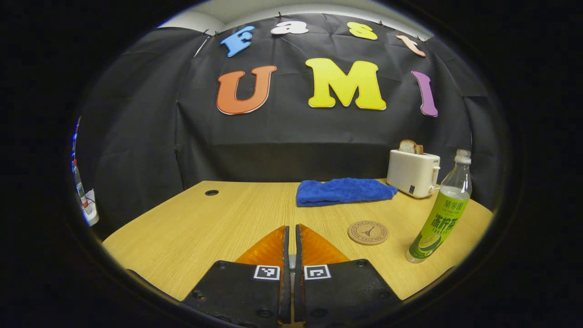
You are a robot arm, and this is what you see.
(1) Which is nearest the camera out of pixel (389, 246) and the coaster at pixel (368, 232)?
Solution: pixel (389, 246)
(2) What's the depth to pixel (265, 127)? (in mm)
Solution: ~556 millimetres
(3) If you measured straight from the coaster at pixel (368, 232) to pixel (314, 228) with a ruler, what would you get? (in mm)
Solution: ~113 millimetres
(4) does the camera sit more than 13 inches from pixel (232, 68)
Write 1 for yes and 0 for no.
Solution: 1
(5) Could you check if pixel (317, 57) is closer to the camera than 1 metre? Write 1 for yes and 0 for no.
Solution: 1
